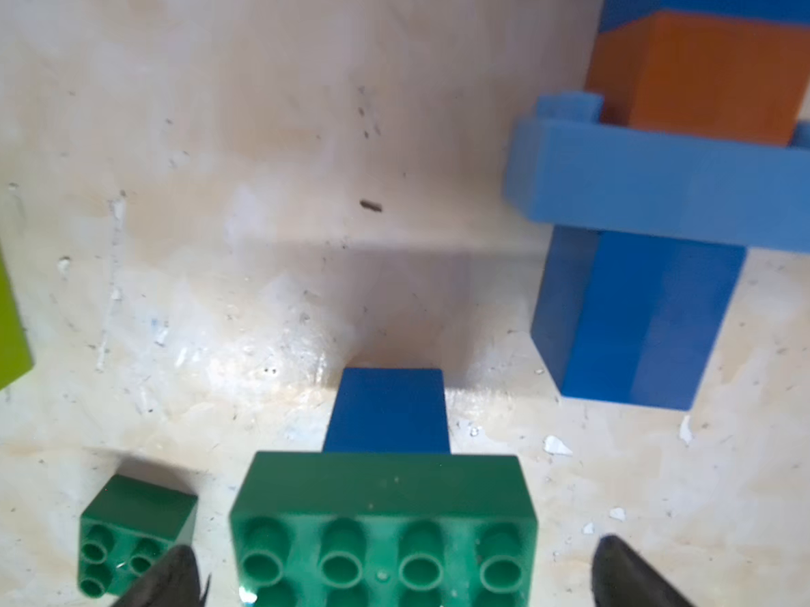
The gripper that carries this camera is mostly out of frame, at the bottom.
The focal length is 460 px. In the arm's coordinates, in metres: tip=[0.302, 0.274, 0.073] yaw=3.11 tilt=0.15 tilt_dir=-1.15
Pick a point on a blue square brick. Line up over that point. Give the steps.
Blue square brick: at (386, 407)
Where the gripper would land: (396, 566)
Offset right in the image ≈ -0.005 m
Offset up in the image ≈ 0.011 m
Image right, in the arm's axes = (cos(yaw), sin(yaw)) = (cos(3.11), sin(3.11)) = (-1.000, 0.032)
Image up, in the arm's axes = (-sin(yaw), cos(yaw)) = (-0.032, -1.000)
Move = offset right × image right + offset up × image up = -0.005 × (-1.000, 0.032) + 0.011 × (-0.032, -1.000) = (0.005, -0.011) m
Target = tip + move = (0.302, 0.274) + (0.005, -0.011) = (0.307, 0.263) m
Distance to move = √(0.005² + (-0.011)²) = 0.012 m
Already lined up (within 0.02 m)? 0.012 < 0.02, so yes
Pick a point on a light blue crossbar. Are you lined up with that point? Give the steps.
Light blue crossbar: at (683, 202)
Where the gripper would land: (396, 566)
Offset right in the image ≈ 0.057 m
Offset up in the image ≈ 0.067 m
Image right, in the arm's axes = (cos(yaw), sin(yaw)) = (cos(3.11), sin(3.11)) = (-1.000, 0.032)
Image up, in the arm's axes = (-sin(yaw), cos(yaw)) = (-0.032, -1.000)
Move = offset right × image right + offset up × image up = 0.057 × (-1.000, 0.032) + 0.067 × (-0.032, -1.000) = (-0.059, -0.065) m
Target = tip + move = (0.302, 0.274) + (-0.059, -0.065) = (0.243, 0.209) m
Distance to move = √((-0.059)² + (-0.065)²) = 0.088 m
Lined up (within 0.02 m)? 0.088 ≥ 0.02, so no
